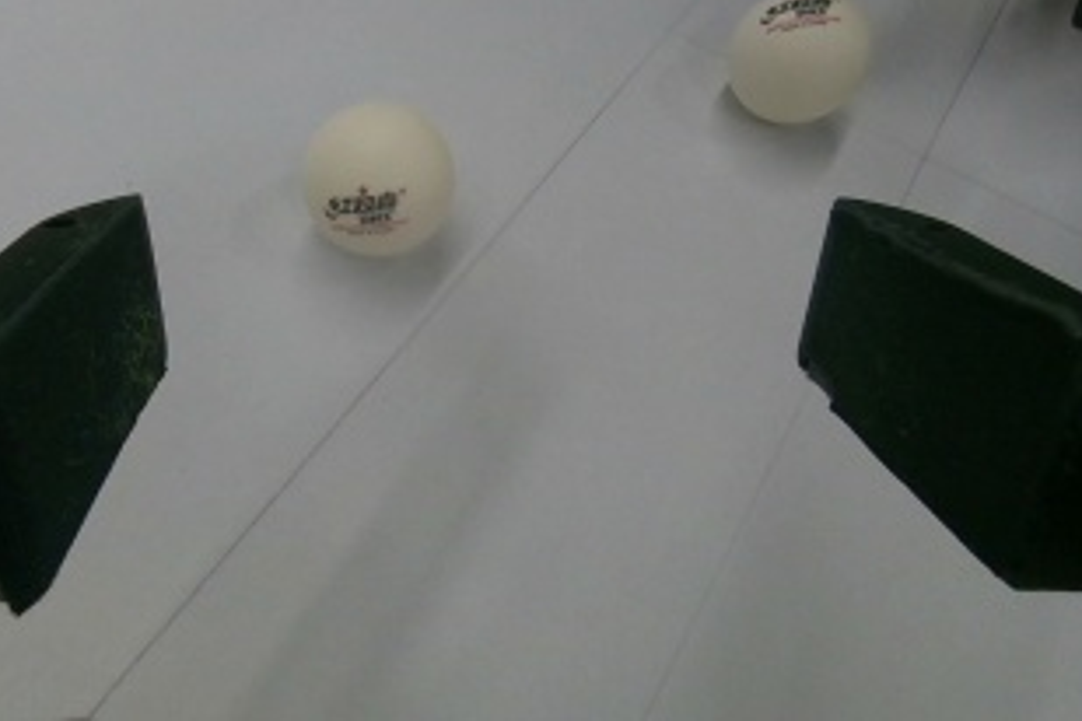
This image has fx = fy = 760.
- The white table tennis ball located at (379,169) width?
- 3.6 cm
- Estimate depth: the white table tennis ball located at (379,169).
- 18.1 cm
